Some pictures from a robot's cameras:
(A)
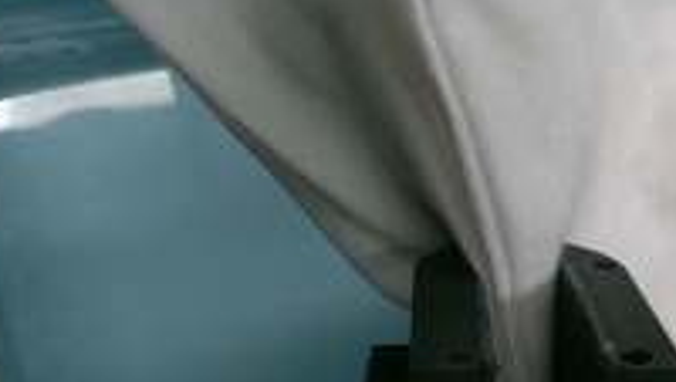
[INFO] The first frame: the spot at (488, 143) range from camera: 7.9cm
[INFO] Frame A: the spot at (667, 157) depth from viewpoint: 11.1cm
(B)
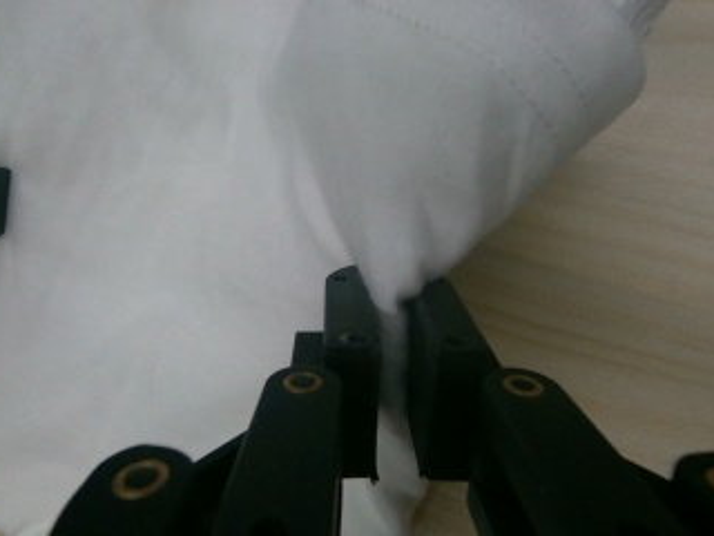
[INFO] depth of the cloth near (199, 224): 14.2cm
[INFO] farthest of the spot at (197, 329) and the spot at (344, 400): the spot at (197, 329)
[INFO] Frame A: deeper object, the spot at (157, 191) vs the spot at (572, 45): the spot at (157, 191)
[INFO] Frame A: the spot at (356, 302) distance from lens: 27.7cm
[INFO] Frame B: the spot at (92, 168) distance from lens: 15.1cm
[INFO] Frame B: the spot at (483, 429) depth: 7.0cm
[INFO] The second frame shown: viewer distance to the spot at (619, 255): 13.0cm
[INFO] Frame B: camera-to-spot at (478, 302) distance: 13.8cm
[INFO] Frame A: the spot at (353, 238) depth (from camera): 9.8cm
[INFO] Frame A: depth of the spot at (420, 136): 8.3cm
